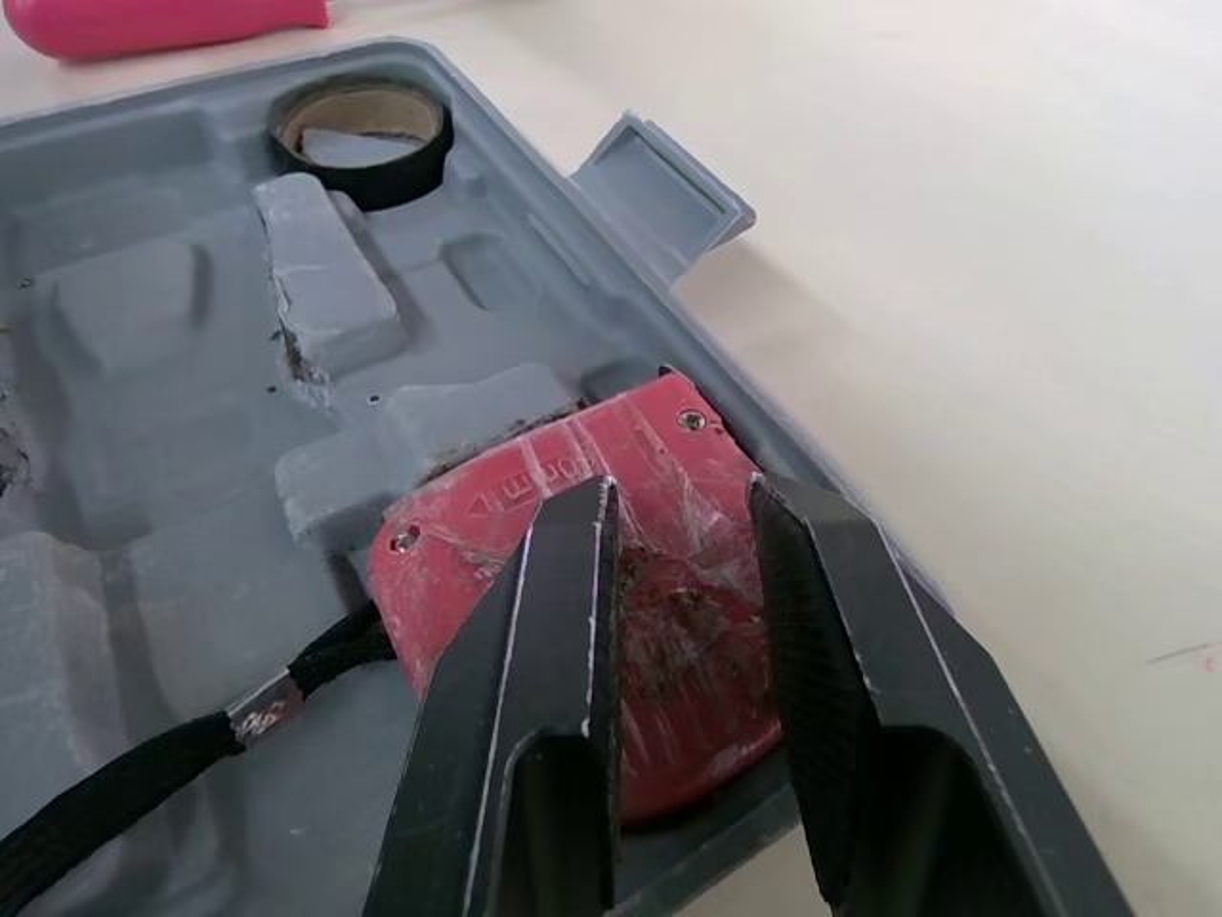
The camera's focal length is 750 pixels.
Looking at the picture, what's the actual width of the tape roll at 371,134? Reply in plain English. The tape roll at 371,134 has a width of 4.1 centimeters.
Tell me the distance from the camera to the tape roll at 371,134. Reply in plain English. The z-distance from the camera to the tape roll at 371,134 is 18.6 centimeters.
